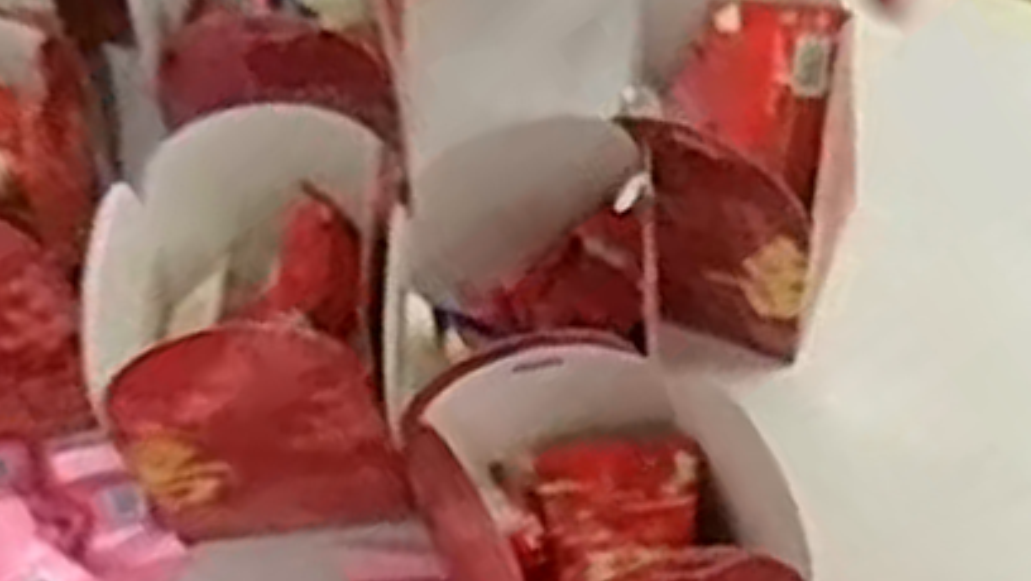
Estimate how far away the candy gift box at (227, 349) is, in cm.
58.6
